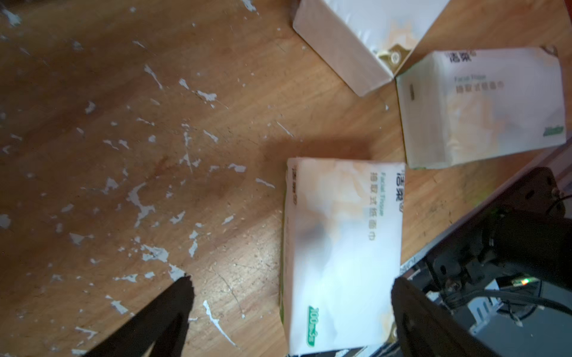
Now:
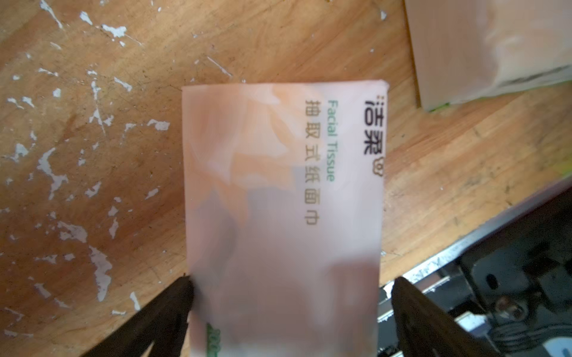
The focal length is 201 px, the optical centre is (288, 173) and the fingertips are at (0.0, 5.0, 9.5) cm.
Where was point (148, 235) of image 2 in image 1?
[222, 253]
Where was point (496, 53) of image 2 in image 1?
[451, 152]
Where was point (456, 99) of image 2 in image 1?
[430, 167]
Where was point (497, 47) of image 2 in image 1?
[452, 149]
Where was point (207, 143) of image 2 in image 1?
[316, 195]
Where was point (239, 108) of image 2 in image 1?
[336, 176]
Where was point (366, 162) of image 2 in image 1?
[397, 205]
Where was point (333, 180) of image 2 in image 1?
[382, 215]
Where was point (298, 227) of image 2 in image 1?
[365, 241]
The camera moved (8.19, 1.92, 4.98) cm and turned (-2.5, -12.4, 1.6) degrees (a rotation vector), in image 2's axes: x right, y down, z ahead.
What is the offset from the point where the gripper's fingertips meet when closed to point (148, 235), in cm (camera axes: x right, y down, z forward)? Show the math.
In image 1: (222, 253)
Lens distortion: small
Corrected for the turn = (222, 253) rotated by (2.5, 12.4, -1.6) degrees = (270, 241)
Shift in x = 270 - 148 = 122 px
Pixels from centre = 270 - 288 = -18 px
Depth = (focal length * move right - pixels from centre * move ahead) / shift = (201 * 8.19 - (-18) * 4.98) / 122 = (1646.19 - (-89.64)) / 122 = 1735.83 / 122 = 14.2 cm
Right of the camera ≈ -10.0 cm
Down from the camera ≈ 4.2 cm
Offset = (right, down, depth) - fingertips = (-10.0, 4.2, 14.2) - (0.0, 5.0, 9.5) = (-10.0, -0.8, 4.7) cm
Is that point where the fingertips would close? no
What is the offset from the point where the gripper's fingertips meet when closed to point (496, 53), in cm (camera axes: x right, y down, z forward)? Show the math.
In image 1: (451, 152)
Lens distortion: small
Corrected for the turn = (451, 152) rotated by (2.5, 12.4, -1.6) degrees = (541, 130)
Shift in y = 130 - 53 = 77 px
Pixels from centre = 130 - 173 = -43 px
Depth = (focal length * move down - pixels from centre * move ahead) / shift = (201 * 1.92 - (-43) * 4.98) / 77 = (385.92 - (-214.14)) / 77 = 600.06 / 77 = 7.8 cm
Right of the camera ≈ 8.1 cm
Down from the camera ≈ -4.4 cm
Offset = (right, down, depth) - fingertips = (8.1, -4.4, 7.8) - (0.0, 5.0, 9.5) = (8.1, -9.4, -1.7) cm
Is that point where the fingertips would close? no
